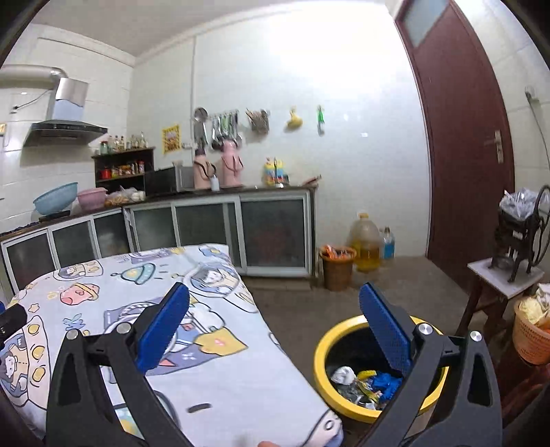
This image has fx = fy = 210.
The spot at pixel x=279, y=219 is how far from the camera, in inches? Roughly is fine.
About 56 in.
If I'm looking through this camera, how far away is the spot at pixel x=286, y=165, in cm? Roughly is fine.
About 188 cm.
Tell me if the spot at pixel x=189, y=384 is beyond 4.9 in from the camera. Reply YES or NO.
YES.
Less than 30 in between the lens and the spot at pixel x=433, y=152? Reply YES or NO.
NO.
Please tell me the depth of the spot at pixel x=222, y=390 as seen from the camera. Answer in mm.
About 198 mm.
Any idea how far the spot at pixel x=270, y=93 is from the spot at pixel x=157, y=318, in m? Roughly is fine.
About 2.13 m.
